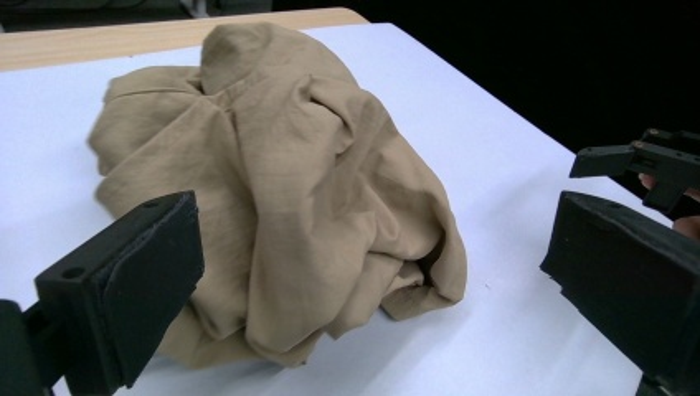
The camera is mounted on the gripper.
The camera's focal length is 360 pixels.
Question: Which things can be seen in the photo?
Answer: The photo shows a crumpled tan cloth, a white surface with a light wooden area behind it, black gripper jaws, and another dark device at the right edge.

Question: Estimate how far from the lens the cloth at 281,190 is. A rough figure will do.
Answer: Looks like 6 in.

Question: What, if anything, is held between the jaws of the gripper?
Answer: The gripper is not holding anything, as its jaws are open.

Question: Tell me the distance from the camera to the spot at 580,258. A rough figure will do.
Answer: The spot at 580,258 sits about 3 in away.

Question: Tell me: the spot at 446,124 or the spot at 357,17, which is nearer the camera?
Answer: Closer: the spot at 446,124

Question: Measured from the camera, is the spot at 484,334 farther than the spot at 497,254? Write 1 for yes and 0 for no.
Answer: 0

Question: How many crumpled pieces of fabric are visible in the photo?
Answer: There is one crumpled piece of fabric.

